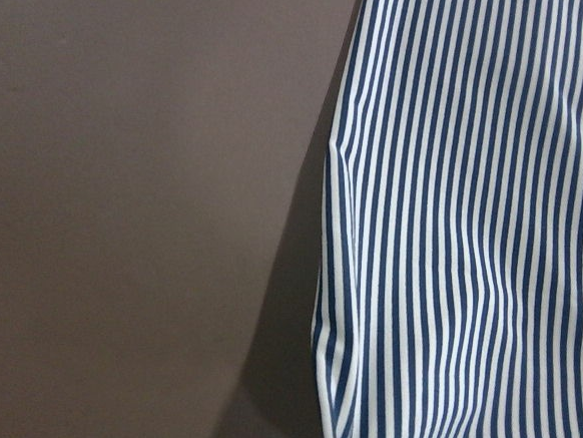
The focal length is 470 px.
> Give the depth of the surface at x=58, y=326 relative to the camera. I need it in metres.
0.208 metres
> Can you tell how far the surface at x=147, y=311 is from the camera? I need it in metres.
0.211 metres
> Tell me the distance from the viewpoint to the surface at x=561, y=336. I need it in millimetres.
239 millimetres
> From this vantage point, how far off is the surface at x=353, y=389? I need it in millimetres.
190 millimetres
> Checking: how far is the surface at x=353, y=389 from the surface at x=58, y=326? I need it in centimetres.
13.2 centimetres
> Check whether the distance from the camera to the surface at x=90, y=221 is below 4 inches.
No
